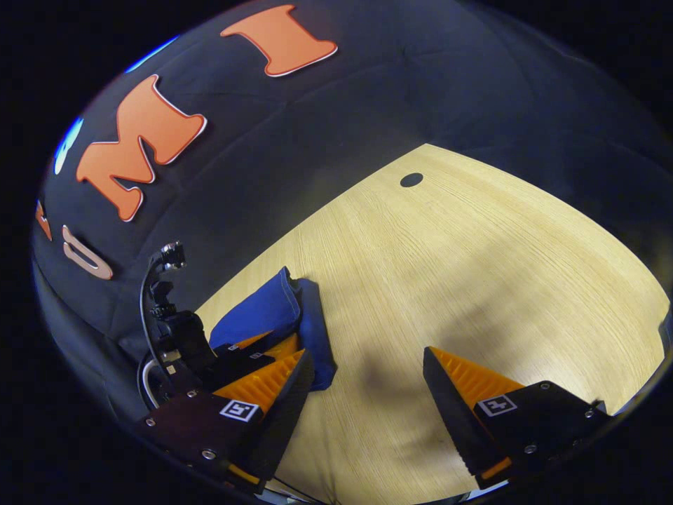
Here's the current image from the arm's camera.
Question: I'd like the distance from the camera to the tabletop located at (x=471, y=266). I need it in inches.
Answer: ~10.0 in

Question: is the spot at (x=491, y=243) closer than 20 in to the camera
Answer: Yes

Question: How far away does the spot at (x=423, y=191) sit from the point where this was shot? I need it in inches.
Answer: ~15.9 in

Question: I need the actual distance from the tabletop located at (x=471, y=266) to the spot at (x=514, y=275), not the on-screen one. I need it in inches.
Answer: ~2.4 in

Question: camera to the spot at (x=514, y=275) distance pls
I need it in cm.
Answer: ~20.7 cm

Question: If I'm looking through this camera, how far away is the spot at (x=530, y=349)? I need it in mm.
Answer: ~144 mm

